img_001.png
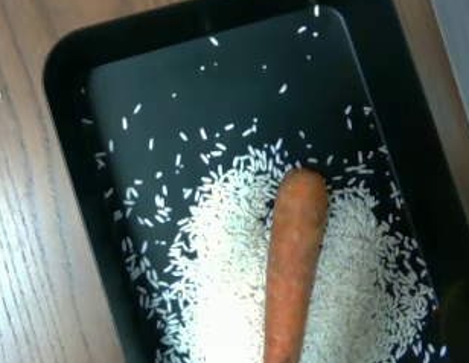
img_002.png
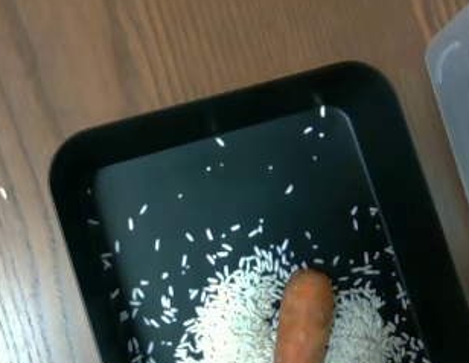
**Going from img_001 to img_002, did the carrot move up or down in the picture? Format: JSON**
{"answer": "down"}

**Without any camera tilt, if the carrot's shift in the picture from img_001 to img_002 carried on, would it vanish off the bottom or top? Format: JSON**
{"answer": "bottom"}

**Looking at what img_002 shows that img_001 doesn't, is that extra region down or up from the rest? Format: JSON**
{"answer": "up"}

